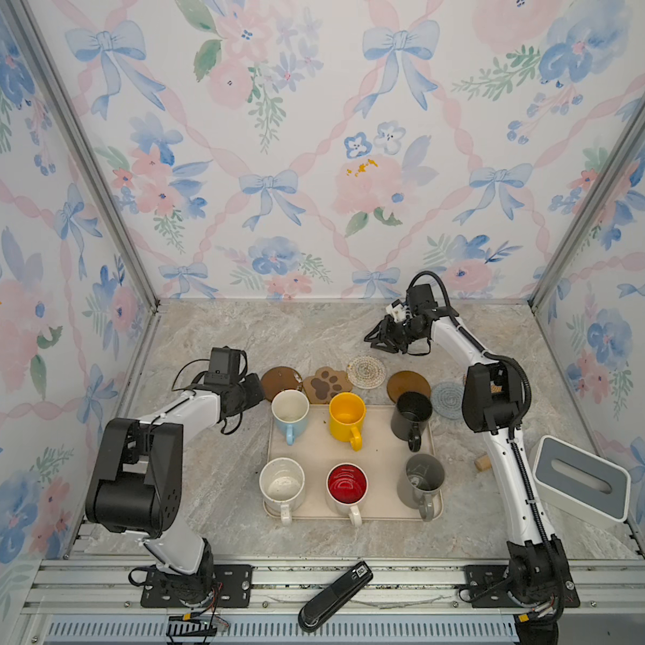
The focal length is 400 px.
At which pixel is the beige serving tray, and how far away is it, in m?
(316, 446), 0.953 m
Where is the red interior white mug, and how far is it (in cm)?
(347, 484), 86.4 cm
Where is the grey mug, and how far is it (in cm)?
(421, 476), 87.4 cm
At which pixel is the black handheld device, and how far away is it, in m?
(359, 574), 0.735 m
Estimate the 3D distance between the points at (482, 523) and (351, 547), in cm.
28.0
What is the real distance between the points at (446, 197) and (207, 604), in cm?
102.9
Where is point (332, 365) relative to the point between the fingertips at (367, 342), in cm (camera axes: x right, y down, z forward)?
-10.0, 6.4, -3.4
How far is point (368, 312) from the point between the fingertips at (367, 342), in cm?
12.9
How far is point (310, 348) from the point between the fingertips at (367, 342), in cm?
16.1
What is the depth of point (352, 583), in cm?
72.8
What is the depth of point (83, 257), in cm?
91.8
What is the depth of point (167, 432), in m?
0.491
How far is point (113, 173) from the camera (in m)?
0.946
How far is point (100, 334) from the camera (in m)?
0.994
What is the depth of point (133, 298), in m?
1.174
